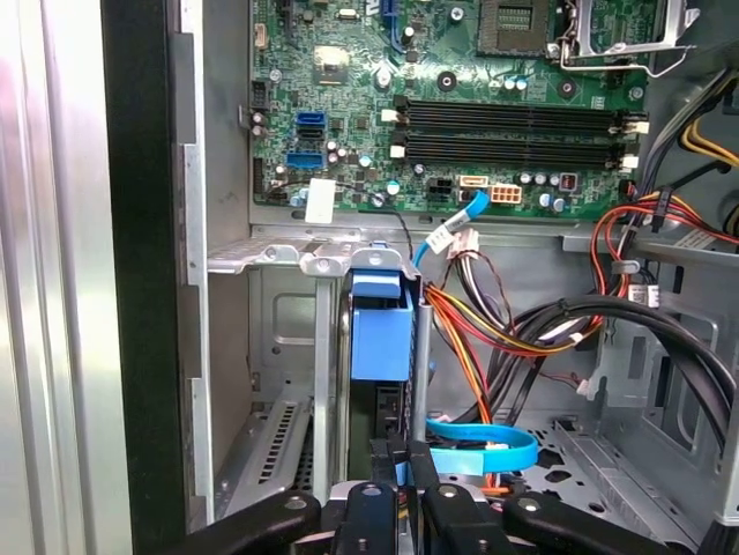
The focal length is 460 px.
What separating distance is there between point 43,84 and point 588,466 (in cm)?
41.9

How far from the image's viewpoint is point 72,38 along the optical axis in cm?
28.9

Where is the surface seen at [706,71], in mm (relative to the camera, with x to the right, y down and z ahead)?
(204, -129, 274)

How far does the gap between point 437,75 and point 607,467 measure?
0.264m

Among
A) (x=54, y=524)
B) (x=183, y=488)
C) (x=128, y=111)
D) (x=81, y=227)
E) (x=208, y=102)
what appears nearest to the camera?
(x=128, y=111)

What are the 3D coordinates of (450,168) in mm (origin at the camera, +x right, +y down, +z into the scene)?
(51, -72, 286)

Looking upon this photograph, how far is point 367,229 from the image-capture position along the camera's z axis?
0.993ft

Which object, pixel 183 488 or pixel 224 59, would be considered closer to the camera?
pixel 183 488

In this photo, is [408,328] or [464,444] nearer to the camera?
[408,328]

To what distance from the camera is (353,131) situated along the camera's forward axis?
283mm

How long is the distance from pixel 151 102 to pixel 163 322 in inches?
2.61

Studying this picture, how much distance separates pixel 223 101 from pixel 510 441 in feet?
0.722

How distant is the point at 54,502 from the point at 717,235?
48.8cm

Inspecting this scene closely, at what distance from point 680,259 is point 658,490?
13.2cm

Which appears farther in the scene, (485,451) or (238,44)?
(238,44)

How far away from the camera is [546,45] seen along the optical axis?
0.274 m

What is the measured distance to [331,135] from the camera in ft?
0.929

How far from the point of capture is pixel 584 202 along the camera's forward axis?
293 mm

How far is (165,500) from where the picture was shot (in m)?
0.155

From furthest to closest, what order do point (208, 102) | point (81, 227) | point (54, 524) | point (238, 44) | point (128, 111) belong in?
point (54, 524) → point (81, 227) → point (238, 44) → point (208, 102) → point (128, 111)

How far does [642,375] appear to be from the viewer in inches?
10.57

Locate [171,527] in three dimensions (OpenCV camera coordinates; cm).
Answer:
(-6.9, 8.4, 15.6)

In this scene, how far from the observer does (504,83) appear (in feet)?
0.906
